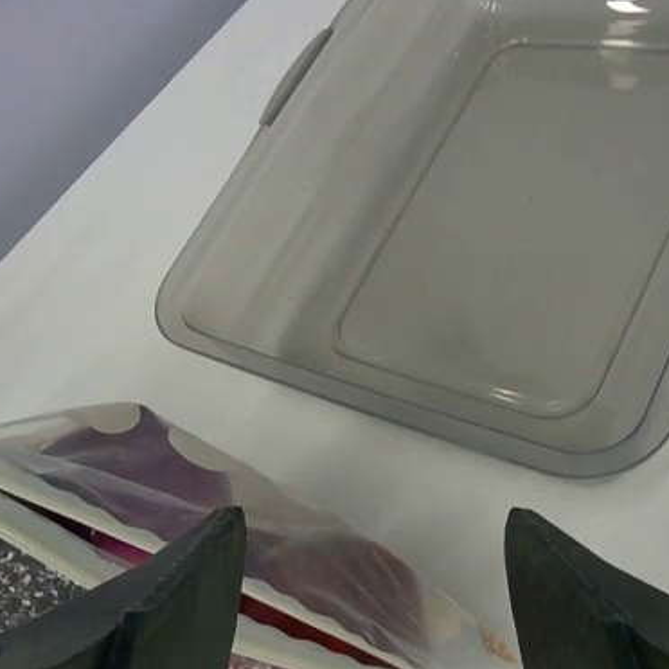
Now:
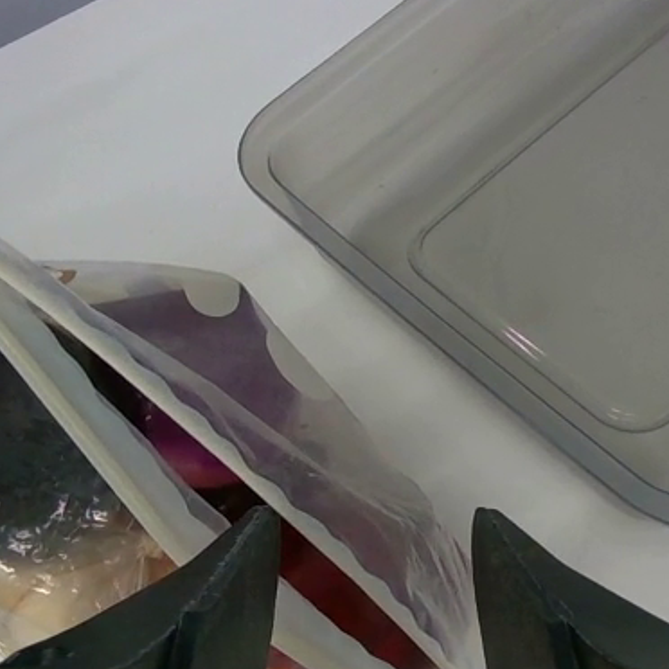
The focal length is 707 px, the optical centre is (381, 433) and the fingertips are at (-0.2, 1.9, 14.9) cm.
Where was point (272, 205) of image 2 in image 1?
[204, 354]
